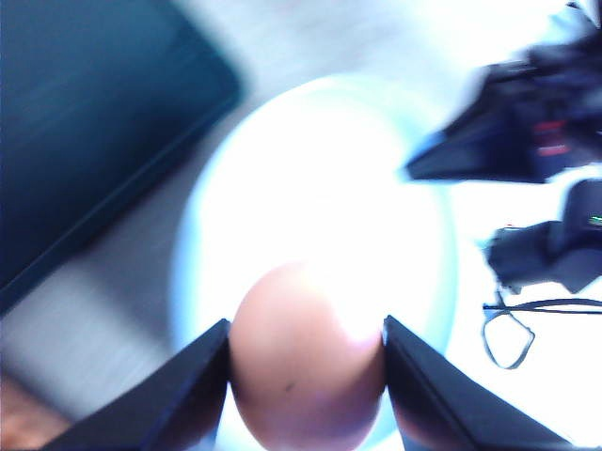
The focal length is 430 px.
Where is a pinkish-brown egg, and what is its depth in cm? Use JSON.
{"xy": [308, 356], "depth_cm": 10.1}
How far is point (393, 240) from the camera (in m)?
0.278
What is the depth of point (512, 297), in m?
0.453
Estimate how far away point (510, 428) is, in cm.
7.1
